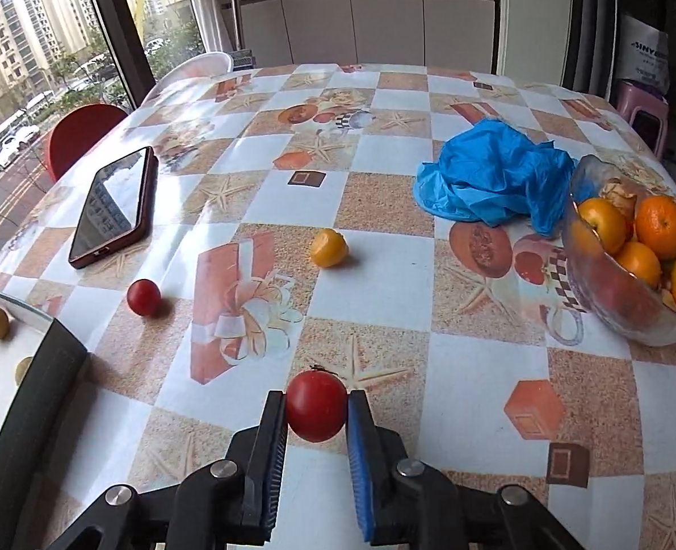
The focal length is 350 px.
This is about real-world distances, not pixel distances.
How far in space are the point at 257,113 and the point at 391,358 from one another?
1.064 feet

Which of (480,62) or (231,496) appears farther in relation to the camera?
(480,62)

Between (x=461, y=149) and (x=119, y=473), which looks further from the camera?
(x=461, y=149)

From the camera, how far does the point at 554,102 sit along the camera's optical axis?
0.37 meters

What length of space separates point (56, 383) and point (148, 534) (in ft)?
0.50

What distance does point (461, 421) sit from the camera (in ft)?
0.45

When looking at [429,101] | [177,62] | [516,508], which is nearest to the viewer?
[516,508]

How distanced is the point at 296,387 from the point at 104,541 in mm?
81

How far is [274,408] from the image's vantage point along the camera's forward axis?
103 mm

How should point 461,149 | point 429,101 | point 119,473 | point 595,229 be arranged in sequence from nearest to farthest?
point 119,473, point 595,229, point 461,149, point 429,101

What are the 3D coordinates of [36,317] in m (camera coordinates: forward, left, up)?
(0.164, 0.198, -0.021)

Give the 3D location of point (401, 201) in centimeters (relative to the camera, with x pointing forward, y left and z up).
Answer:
(23.5, -4.3, 5.1)

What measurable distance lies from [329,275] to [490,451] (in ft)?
0.41

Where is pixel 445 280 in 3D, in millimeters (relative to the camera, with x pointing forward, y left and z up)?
(189, -60, -2)

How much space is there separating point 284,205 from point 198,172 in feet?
0.36

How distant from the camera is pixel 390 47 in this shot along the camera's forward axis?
1.24m

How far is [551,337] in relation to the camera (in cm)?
15.9

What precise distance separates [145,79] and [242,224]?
1.28 meters

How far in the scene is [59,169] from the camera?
667 mm

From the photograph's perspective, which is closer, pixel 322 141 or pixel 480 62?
pixel 322 141

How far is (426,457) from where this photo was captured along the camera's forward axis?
0.422 ft

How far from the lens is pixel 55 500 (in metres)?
0.11

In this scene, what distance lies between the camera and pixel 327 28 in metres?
1.22
